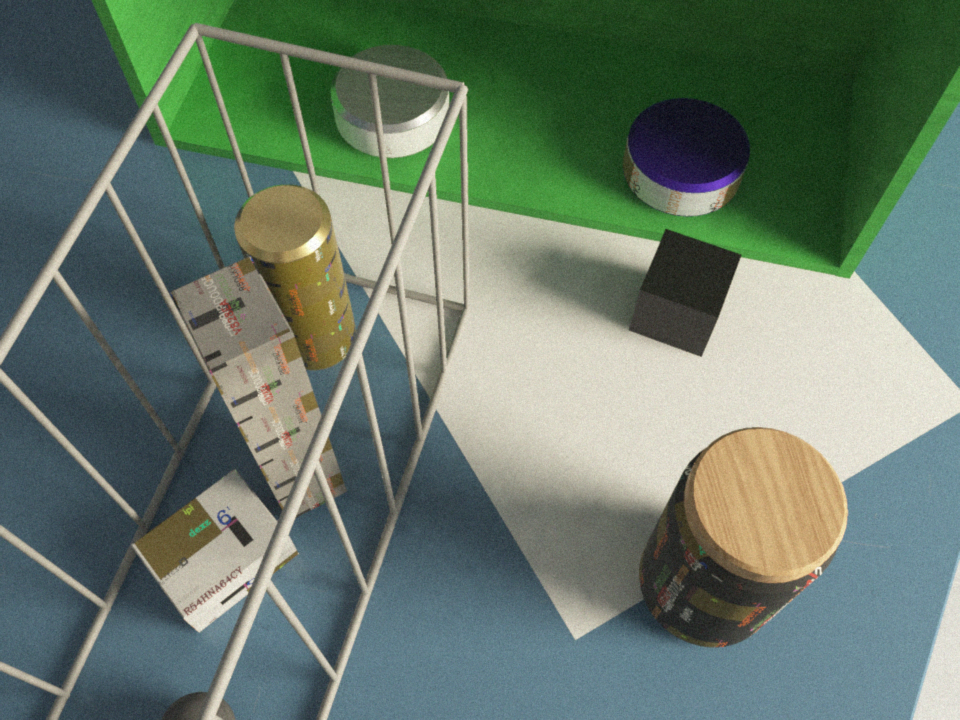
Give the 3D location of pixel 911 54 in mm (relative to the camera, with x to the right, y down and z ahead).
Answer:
(266, -188, 596)

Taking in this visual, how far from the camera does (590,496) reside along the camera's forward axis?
0.597 metres

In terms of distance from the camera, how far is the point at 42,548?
581 mm

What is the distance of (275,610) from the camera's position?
56.4 centimetres

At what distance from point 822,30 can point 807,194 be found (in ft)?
0.415

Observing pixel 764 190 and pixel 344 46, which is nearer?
pixel 764 190

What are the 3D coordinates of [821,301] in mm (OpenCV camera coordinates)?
(234, -40, 663)

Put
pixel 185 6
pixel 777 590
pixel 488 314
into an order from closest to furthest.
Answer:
pixel 777 590, pixel 488 314, pixel 185 6

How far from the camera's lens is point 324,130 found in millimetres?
721

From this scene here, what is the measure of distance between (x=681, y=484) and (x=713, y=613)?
74 millimetres

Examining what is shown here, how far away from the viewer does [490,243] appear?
0.686 metres

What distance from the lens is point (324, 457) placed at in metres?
0.541

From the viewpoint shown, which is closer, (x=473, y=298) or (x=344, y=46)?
(x=473, y=298)

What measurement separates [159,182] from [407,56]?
204 mm

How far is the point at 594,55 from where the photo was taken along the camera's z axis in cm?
75.8

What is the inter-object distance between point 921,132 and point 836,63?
8.53 inches

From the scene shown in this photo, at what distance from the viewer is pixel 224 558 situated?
0.543 metres
